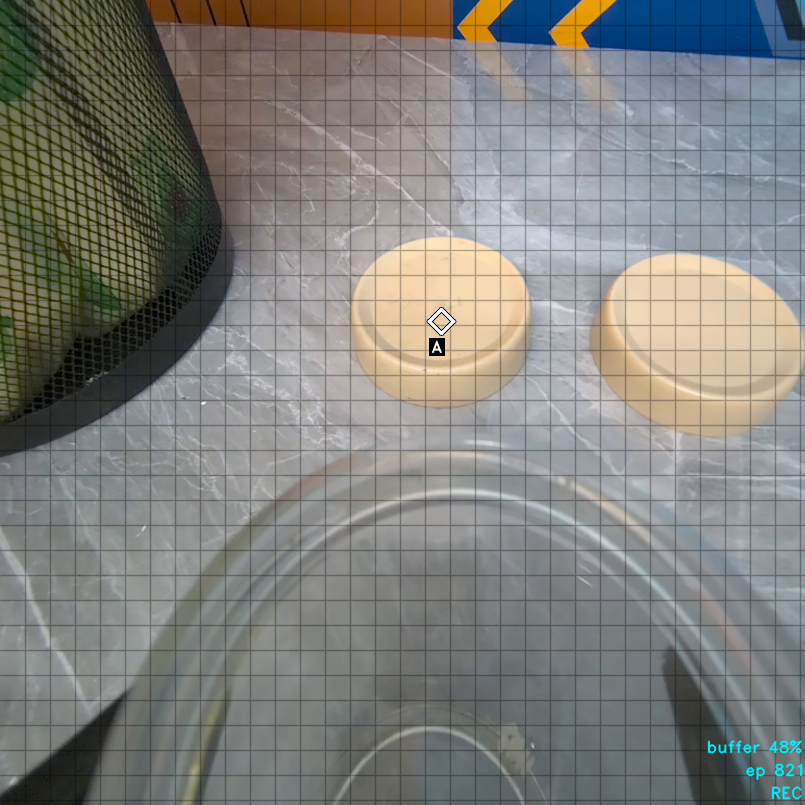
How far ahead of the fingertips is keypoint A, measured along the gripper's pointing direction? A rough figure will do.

0.13 m in the pointing direction.

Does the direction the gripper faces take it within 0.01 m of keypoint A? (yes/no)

No.

